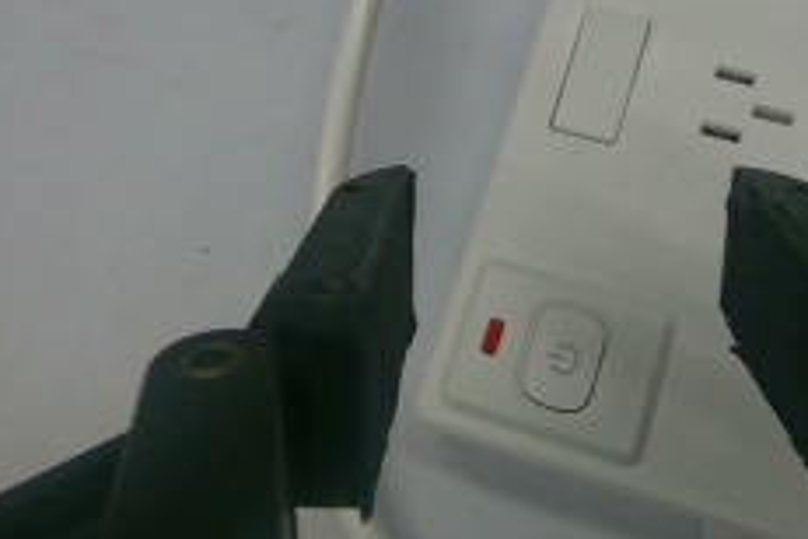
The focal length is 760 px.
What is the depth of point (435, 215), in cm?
17.7
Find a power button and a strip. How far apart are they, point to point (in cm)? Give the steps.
Power button: at (564, 355), depth: about 13.9 cm
Strip: at (739, 113), depth: about 15.1 cm
Gap across the image: about 5.8 cm
Depth gap = 15.1 - 13.9 = 1.2 cm
Total distance = sqrt(gap across the image^2 + depth gap^2) = sqrt(5.8^2 + 1.2^2) = 5.9 cm
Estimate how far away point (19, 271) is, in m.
0.183
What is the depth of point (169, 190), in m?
0.186
